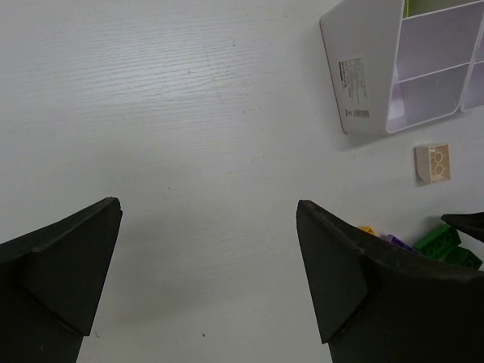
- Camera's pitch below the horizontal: 71°
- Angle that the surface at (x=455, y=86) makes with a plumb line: 12°
